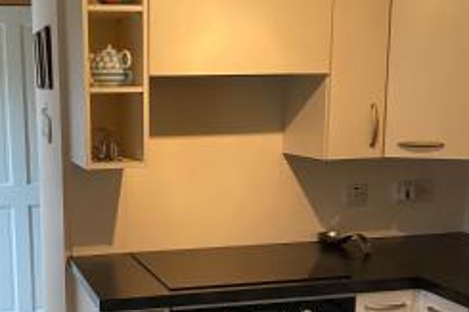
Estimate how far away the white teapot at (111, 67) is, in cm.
228.3
